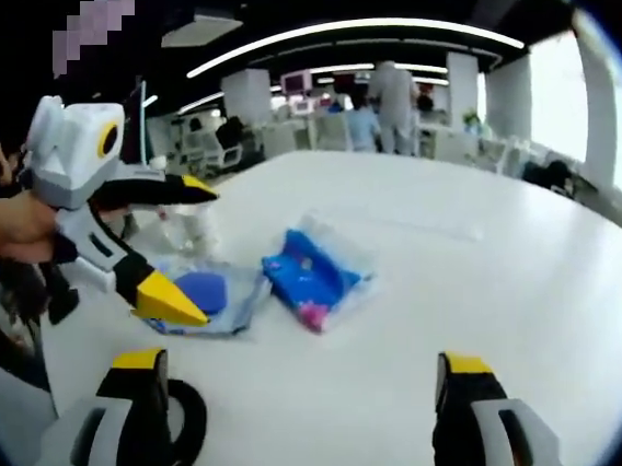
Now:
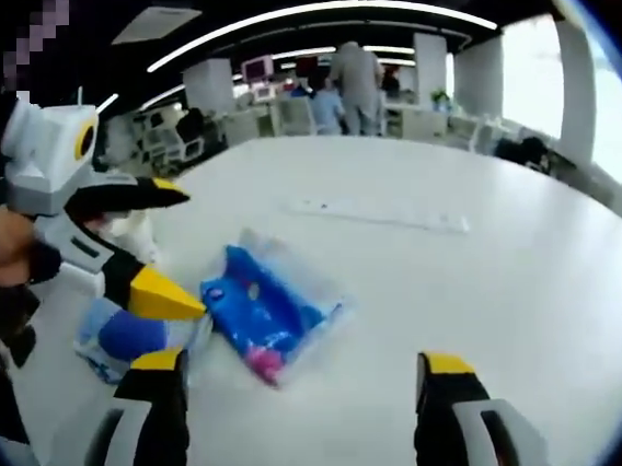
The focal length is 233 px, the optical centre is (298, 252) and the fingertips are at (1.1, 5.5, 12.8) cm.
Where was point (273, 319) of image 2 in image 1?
[320, 283]
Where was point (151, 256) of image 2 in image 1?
[215, 237]
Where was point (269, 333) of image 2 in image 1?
[316, 294]
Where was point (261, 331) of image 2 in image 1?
[309, 293]
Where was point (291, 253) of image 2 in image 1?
[339, 234]
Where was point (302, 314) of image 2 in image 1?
[344, 278]
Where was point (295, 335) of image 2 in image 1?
[336, 295]
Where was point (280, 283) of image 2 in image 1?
[329, 257]
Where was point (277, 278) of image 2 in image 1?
[327, 252]
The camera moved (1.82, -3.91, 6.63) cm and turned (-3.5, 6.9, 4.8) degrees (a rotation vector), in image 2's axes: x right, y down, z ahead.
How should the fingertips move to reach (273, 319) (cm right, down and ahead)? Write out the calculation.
In image 1: (320, 283)
Lens distortion: small
Without the rotation = (320, 283) rotated by (3.5, -6.9, -4.8) degrees = (294, 268)
Parallax in y = 268 - 319 = -51 px
Pixels from centre = 268 - 252 = 16 px
Depth = (focal length × move down - pixels from centre × move ahead) / parallax = (233 × (-3.91) - 16 × 6.63) / (-51) = (-911.03 - 106.08) / (-51) = -1017.11 / (-51) = 19.9 cm
Right of the camera ≈ -2.3 cm
Down from the camera ≈ 6.0 cm
From the fingertips = (right, down, depth) - fingertips = (-2.3, 6.0, 19.9) - (1.1, 5.5, 12.8) = (-3.4, 0.5, 7.1) cm
Between the fingers? no
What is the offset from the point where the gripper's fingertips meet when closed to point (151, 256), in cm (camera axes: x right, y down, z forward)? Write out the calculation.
In image 1: (215, 237)
Lens distortion: too large to triangulate
Depth ≈ 27.5 cm
Right of the camera ≈ -20.4 cm
Down from the camera ≈ 0.6 cm
From the fingertips = (right, down, depth) - fingertips = (-20.4, 0.6, 27.5) - (1.1, 5.5, 12.8) = (-21.5, -4.9, 14.7) cm
Between the fingers? no
